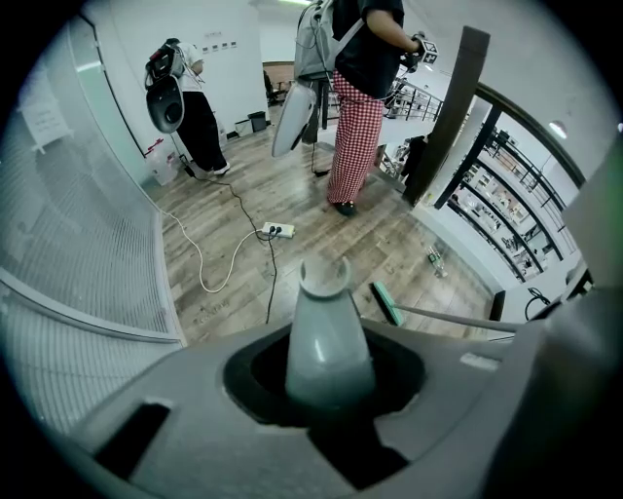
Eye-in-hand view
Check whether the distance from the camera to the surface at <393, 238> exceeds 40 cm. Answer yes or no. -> yes
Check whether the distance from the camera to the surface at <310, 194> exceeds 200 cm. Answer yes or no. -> no
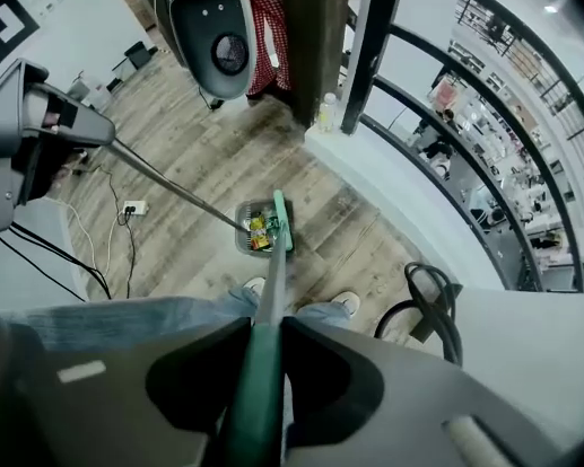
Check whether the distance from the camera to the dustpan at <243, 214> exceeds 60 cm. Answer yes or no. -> yes
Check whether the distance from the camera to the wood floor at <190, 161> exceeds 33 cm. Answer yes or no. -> yes
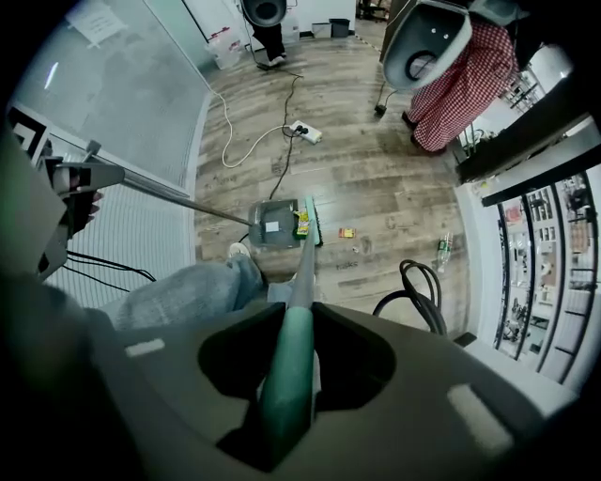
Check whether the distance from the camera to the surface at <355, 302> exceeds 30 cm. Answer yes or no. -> yes
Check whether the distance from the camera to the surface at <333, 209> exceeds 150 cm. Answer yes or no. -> no
